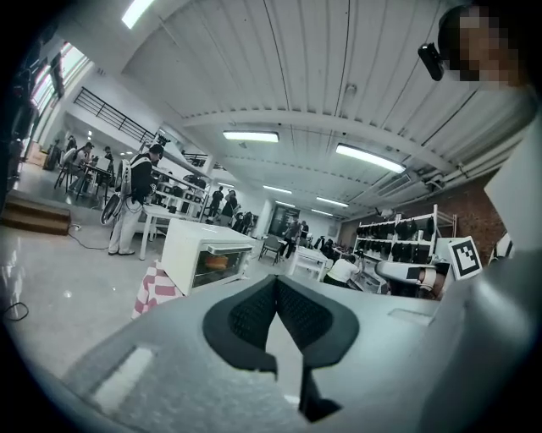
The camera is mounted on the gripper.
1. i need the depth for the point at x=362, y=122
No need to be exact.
approximately 1.5 metres
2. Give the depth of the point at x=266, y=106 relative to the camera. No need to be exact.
approximately 1.8 metres
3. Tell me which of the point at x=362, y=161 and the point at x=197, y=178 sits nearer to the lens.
the point at x=362, y=161
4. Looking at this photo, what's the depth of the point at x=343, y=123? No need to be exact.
approximately 1.6 metres
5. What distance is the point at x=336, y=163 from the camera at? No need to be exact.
approximately 2.8 metres
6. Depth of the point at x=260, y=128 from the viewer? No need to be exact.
approximately 2.4 metres
